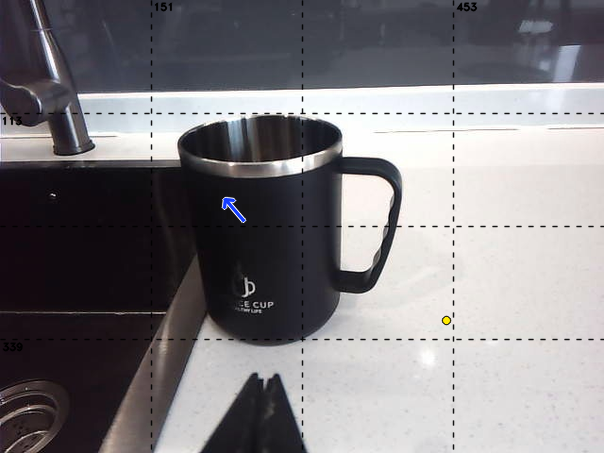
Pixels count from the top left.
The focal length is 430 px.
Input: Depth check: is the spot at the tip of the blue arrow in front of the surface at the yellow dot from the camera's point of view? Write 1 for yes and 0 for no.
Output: 1
